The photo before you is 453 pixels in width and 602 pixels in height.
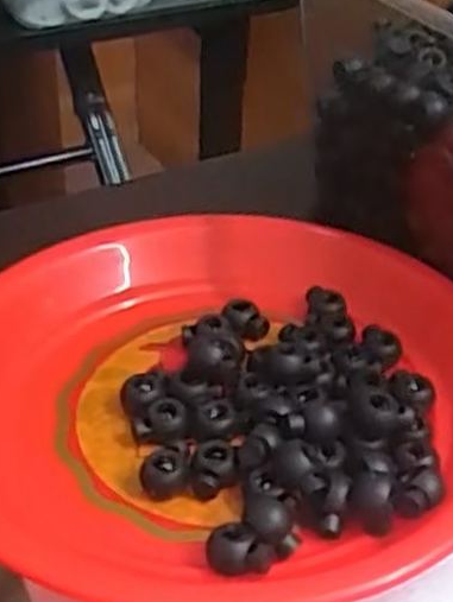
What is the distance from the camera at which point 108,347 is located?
414 millimetres

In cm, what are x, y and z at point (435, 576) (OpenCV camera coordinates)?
(7.2, 9.5, 32.4)

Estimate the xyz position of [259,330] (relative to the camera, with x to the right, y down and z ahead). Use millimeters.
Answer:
(15, 13, 421)

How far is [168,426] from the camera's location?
0.362 m

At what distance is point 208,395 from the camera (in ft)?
1.224

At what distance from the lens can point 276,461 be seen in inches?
13.27

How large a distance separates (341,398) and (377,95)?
151 mm

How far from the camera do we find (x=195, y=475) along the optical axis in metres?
0.342

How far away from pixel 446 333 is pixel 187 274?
0.130 m

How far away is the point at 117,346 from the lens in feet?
1.367

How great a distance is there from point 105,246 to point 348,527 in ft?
0.622

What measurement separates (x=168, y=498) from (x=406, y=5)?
8.44 inches

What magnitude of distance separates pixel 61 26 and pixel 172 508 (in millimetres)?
461

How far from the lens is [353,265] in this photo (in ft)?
1.452

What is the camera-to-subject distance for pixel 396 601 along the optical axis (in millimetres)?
313

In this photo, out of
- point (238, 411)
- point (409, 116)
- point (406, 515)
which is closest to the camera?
point (406, 515)

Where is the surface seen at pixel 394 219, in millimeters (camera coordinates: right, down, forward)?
(83, -41, 461)

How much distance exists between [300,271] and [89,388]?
11.6 cm

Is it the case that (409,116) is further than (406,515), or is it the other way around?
(409,116)

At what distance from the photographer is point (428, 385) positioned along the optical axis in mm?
384

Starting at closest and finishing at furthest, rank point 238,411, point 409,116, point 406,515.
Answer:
point 406,515, point 238,411, point 409,116

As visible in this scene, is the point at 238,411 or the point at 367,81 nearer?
the point at 238,411

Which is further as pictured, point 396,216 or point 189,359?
point 396,216
